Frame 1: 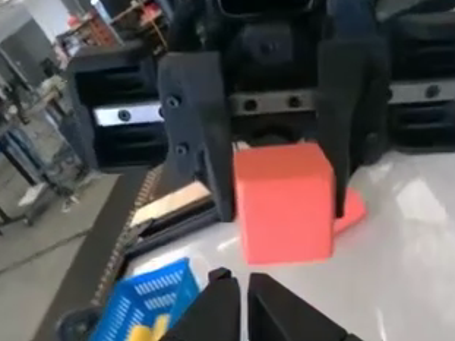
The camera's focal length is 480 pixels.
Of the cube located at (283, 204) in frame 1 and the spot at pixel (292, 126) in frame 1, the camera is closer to the cube located at (283, 204) in frame 1.
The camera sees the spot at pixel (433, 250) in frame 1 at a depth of 45.2 centimetres.
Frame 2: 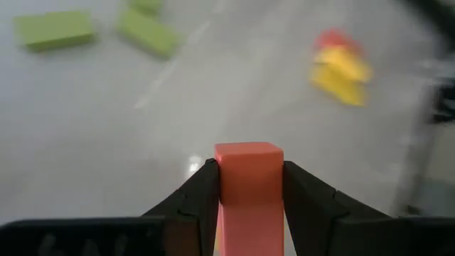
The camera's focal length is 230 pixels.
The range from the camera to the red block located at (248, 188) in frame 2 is 9.6 centimetres.
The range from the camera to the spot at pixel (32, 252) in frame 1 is 358.5 centimetres.
